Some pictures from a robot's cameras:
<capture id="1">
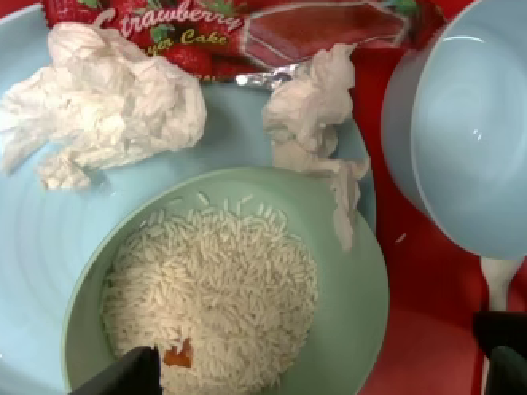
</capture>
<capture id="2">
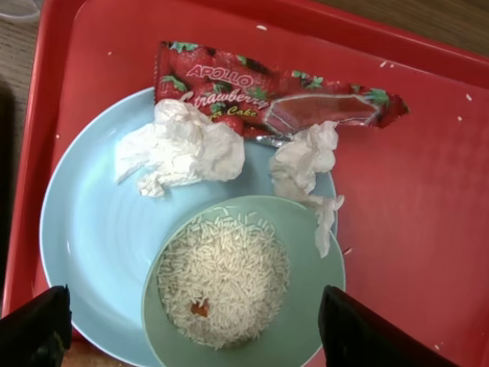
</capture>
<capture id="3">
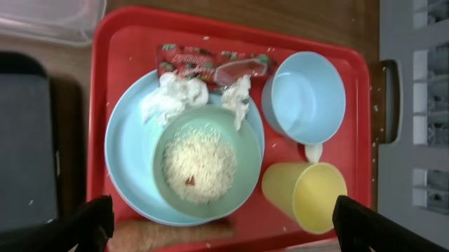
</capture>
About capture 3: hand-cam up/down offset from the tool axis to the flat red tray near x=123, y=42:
Up by 4.5 cm
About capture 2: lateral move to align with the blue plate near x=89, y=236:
Left by 6.7 cm
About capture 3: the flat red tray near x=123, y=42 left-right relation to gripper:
Left
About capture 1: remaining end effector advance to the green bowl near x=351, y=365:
9.2 cm
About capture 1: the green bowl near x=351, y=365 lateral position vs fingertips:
Right by 1.1 cm
